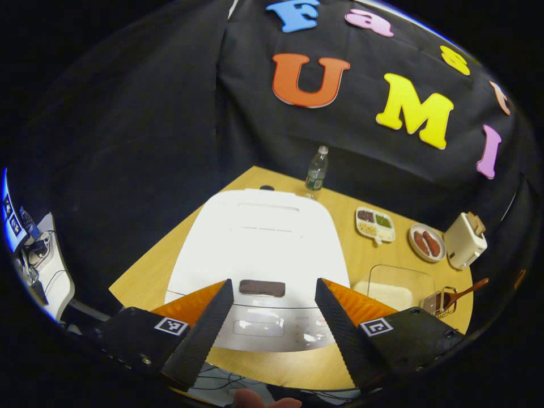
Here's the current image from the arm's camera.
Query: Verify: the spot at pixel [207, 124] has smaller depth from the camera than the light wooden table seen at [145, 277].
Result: nope
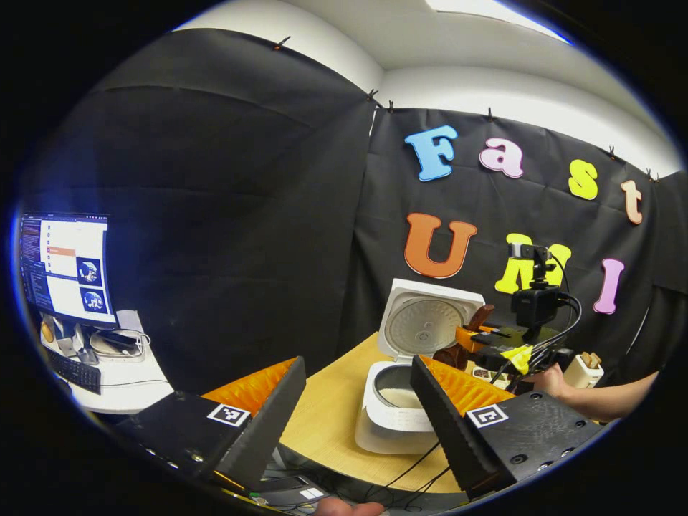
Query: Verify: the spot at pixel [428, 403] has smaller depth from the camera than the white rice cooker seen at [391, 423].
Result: yep
